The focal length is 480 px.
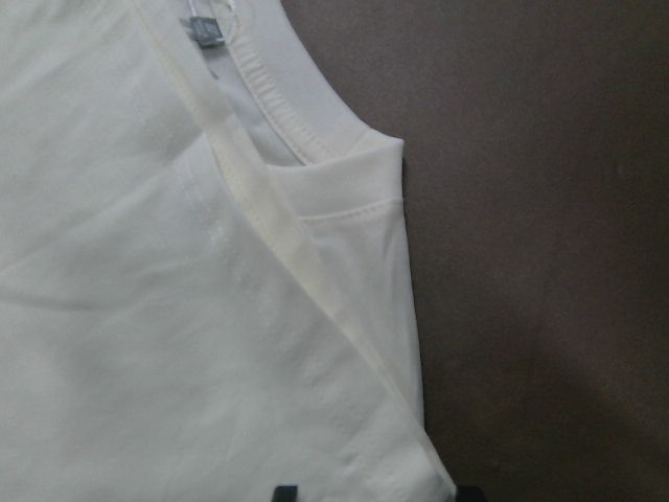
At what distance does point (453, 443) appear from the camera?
0.156 meters

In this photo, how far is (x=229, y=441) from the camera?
0.164 metres

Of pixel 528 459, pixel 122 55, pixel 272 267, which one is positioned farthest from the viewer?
pixel 122 55

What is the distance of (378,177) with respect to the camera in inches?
6.89

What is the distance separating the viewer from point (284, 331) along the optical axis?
0.556ft

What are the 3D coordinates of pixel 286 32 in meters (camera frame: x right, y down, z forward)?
(-0.020, -0.089, 0.198)

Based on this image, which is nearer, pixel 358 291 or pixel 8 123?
pixel 358 291

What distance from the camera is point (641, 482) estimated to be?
0.146 m

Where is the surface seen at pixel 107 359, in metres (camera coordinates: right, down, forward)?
(-0.085, 0.041, 0.179)

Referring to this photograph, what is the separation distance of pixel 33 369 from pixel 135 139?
0.097 meters

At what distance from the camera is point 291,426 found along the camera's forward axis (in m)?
0.162

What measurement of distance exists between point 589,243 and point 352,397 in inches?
3.74

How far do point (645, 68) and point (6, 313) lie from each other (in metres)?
0.257

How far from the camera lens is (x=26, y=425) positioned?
6.94 inches

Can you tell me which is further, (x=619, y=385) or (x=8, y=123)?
(x=8, y=123)

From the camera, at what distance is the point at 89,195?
19.5 cm

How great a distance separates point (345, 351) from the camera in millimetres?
163

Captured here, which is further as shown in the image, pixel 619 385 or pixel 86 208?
pixel 86 208

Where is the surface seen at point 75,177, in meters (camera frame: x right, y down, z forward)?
(-0.106, -0.029, 0.197)

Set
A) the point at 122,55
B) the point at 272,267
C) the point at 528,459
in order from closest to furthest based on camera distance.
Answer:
the point at 528,459
the point at 272,267
the point at 122,55

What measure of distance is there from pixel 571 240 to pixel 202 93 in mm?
150

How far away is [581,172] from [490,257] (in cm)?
4.4
